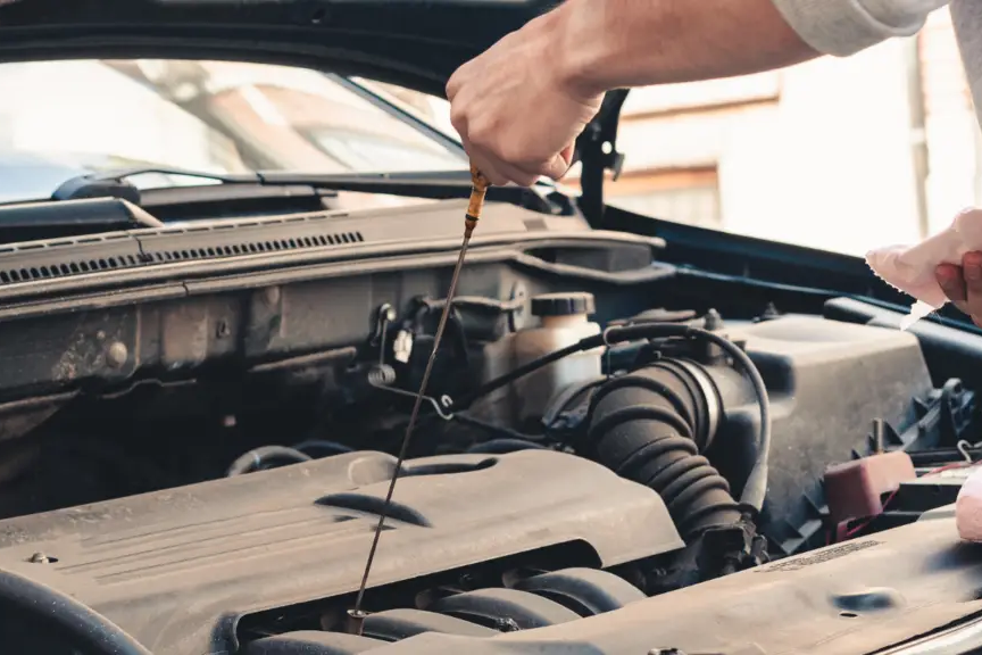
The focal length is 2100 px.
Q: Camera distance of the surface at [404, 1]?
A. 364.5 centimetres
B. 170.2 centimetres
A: B
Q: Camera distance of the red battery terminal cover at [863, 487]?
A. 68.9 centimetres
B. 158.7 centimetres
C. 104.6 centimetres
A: B
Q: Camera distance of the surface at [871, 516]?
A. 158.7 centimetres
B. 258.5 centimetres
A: A
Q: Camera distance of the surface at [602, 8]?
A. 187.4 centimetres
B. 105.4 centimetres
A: B
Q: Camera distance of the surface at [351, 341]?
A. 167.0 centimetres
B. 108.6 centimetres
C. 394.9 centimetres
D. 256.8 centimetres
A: A
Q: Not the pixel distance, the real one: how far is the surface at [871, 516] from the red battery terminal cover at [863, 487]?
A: 2.3 centimetres
